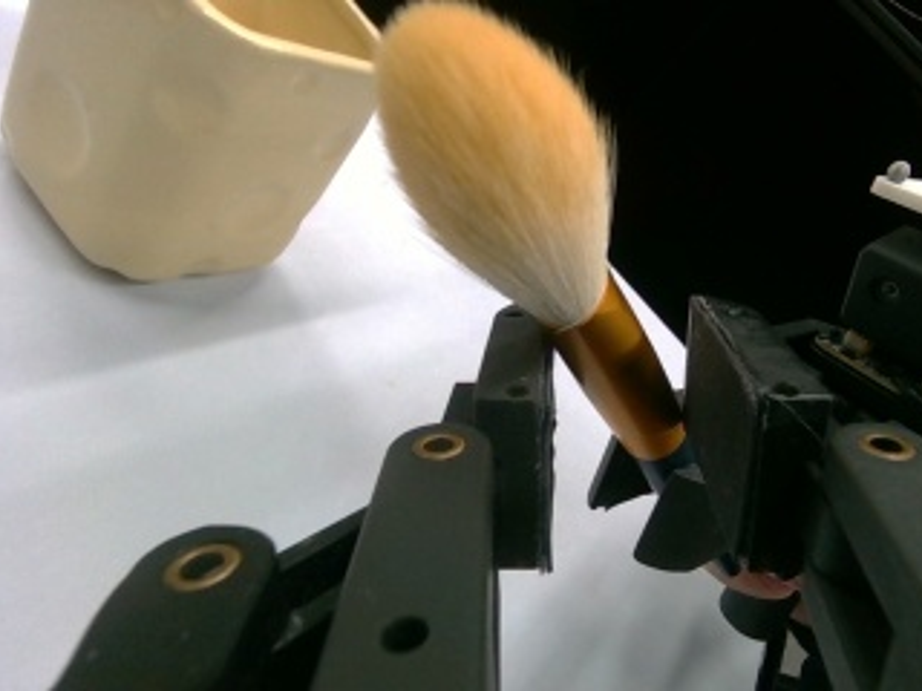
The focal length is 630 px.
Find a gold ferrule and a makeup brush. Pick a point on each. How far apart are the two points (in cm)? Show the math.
Gold ferrule: at (603, 346), depth ≈ 9.9 cm
Makeup brush: at (494, 128), depth ≈ 7.9 cm
Gap across the image ≈ 3.2 cm
Depth gap = 9.9 − 7.9 = 2.0 cm
Total distance = √(gap across the image² + depth gap²) = √(3.2² + 2.0²) = 3.8 cm
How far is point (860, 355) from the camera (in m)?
0.190
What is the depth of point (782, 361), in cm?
8.6
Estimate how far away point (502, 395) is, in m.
0.079
